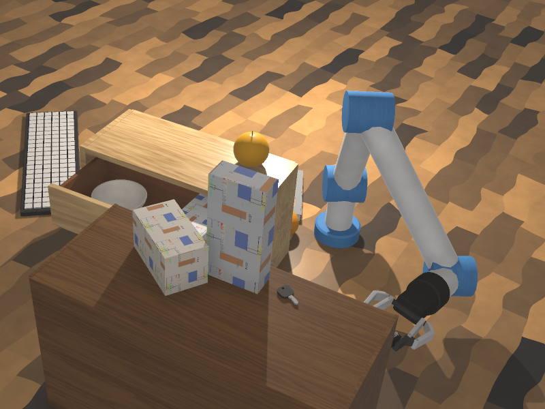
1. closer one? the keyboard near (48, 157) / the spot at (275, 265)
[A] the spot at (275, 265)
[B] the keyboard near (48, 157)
[A]
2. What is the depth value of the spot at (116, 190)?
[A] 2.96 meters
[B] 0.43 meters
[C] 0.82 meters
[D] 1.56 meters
[D]
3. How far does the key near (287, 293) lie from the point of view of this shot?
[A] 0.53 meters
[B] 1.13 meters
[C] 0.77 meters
[B]
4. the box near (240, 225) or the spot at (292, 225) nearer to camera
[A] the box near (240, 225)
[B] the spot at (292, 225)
[A]
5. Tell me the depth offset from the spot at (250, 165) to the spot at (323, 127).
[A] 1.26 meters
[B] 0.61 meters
[B]
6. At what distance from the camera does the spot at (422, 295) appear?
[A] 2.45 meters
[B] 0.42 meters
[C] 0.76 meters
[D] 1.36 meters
[D]
